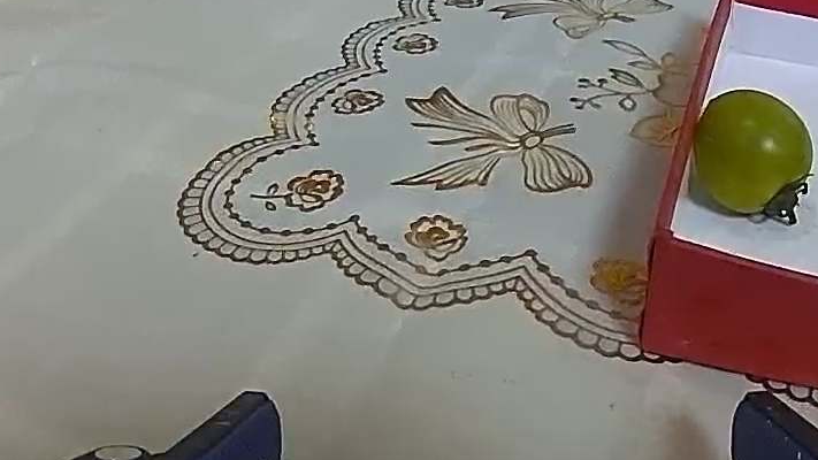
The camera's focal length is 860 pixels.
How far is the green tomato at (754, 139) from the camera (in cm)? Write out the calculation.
Physical size ≈ 3.5 cm
Edges: (740, 212), (764, 93)
Apparent size = √((764 − 740)² + (212 − 93)²) = 121 px
Depth = focal length × physical size / apparent size = 860 × 3.5 / 121 = 24.9 cm
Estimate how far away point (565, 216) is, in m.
0.244
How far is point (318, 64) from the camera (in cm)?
32.4
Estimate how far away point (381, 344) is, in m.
0.201
